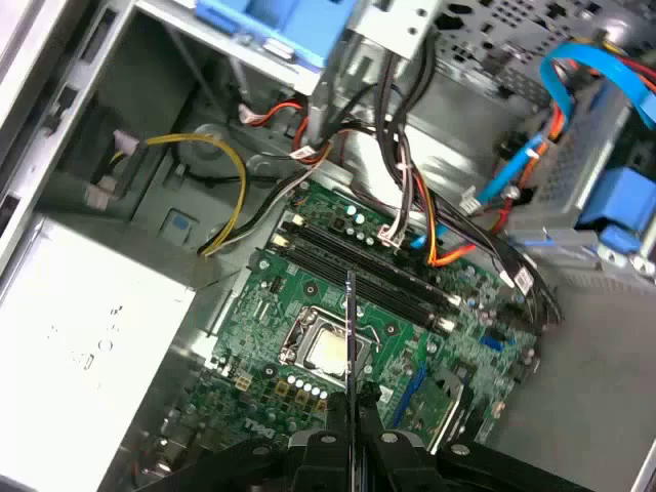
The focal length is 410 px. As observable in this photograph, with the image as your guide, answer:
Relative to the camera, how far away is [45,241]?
0.654ft

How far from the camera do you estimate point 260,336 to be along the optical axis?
35.1 cm

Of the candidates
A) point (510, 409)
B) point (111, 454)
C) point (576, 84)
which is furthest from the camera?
point (510, 409)

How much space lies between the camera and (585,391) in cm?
28.9

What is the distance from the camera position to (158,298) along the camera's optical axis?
207 millimetres

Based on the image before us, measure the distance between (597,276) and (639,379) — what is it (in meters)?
0.072

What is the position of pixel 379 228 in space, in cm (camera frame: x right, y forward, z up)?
(4.5, 35.3, 2.0)

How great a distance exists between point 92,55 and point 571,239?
264 millimetres

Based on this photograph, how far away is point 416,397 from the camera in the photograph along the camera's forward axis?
350 millimetres

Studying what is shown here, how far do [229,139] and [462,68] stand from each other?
0.217m

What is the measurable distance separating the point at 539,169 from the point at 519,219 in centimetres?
4.0

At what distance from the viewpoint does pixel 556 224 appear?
0.233 metres

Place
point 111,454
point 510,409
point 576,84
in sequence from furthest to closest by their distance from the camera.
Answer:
point 510,409 → point 576,84 → point 111,454

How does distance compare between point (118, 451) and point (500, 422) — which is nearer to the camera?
point (118, 451)

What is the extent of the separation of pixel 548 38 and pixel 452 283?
0.197m

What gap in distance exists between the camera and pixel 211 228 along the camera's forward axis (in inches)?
13.99

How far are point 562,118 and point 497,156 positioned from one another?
0.338 feet

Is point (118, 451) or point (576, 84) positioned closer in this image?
point (118, 451)

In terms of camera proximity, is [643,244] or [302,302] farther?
[302,302]

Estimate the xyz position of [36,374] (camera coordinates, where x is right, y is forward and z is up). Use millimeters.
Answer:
(-147, 202, -63)

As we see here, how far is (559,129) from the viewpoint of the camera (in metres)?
0.284

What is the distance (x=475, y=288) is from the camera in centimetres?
35.8

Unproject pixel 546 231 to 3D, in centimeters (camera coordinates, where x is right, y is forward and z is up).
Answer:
(13.2, 24.3, 1.2)
